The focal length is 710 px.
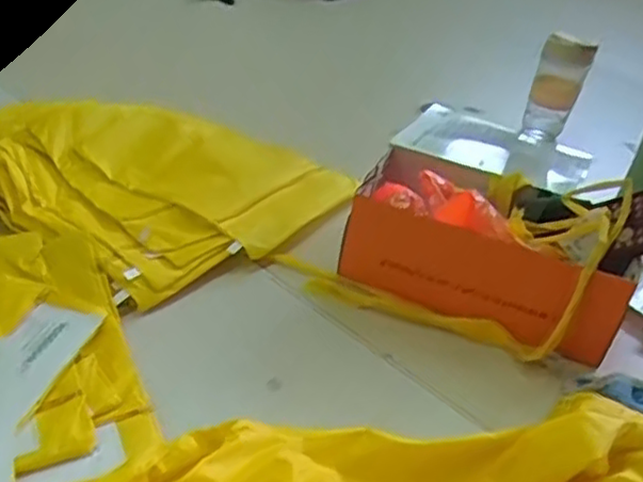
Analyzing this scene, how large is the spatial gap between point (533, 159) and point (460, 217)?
0.558 m

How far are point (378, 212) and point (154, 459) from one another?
0.359 meters

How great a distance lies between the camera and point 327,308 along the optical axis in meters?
0.802

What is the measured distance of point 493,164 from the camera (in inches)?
50.16

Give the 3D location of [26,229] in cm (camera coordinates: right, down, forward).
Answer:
(-33.1, -1.3, 79.1)

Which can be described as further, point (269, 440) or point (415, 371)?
point (415, 371)

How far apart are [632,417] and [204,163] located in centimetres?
59.7

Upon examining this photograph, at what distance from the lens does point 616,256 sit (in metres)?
0.770

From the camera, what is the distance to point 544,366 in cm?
77.4

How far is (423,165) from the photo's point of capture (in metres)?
0.854

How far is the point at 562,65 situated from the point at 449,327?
59.0 cm

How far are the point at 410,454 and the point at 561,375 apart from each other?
25.8cm

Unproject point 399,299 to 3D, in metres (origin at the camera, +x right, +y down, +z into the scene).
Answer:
(0.088, 0.066, 0.817)

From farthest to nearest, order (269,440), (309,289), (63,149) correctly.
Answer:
(63,149) > (309,289) > (269,440)

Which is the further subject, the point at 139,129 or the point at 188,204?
the point at 139,129

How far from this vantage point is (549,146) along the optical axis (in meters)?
1.223

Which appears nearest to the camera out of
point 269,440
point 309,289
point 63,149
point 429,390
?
point 269,440

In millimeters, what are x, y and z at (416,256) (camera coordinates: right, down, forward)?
(105, 17, 794)

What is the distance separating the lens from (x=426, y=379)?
28.88 inches

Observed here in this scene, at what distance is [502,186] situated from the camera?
859mm

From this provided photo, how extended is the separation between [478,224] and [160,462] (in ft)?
1.316

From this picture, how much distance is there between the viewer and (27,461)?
541mm

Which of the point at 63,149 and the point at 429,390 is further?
the point at 63,149
